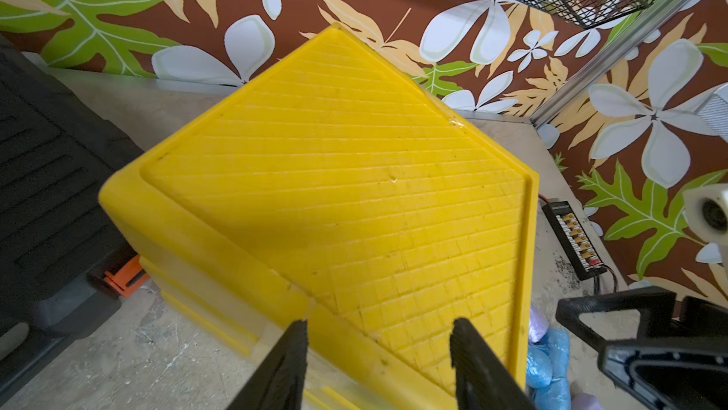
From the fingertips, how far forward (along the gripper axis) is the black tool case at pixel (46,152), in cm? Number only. 15.4
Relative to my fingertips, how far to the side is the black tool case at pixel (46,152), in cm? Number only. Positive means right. -27.2
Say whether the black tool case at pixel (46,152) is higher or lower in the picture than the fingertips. higher
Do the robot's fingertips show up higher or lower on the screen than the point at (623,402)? higher
